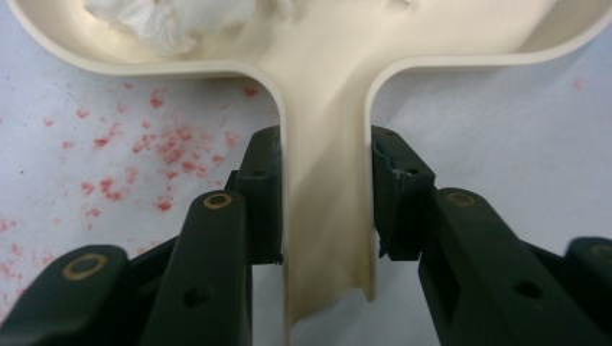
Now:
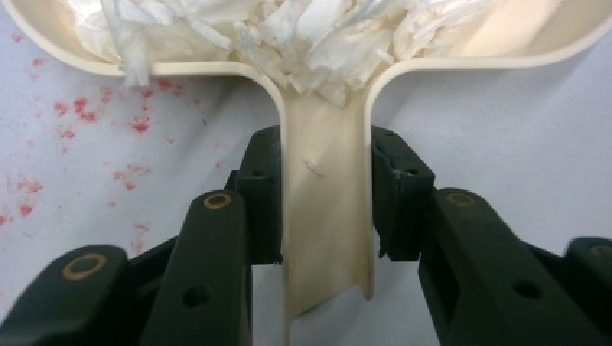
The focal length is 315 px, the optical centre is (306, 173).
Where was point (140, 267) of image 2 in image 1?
on the gripper
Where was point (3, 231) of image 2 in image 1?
hidden
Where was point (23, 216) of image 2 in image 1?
hidden
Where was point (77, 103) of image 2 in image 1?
[103, 183]
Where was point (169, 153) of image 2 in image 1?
hidden
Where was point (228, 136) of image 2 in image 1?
hidden
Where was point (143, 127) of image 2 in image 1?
[166, 206]
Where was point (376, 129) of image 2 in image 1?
on the gripper
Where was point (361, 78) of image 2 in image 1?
moved
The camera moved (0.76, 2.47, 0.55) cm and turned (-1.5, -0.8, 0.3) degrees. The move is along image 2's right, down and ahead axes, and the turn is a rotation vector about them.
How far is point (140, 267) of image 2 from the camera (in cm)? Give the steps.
Match in image 1: it moves with the camera, so can't triangulate
Estimated depth ≈ 5.9 cm
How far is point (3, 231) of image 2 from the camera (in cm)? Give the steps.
Match in image 1: hidden, so can't triangulate
Estimated depth ≈ 11.2 cm
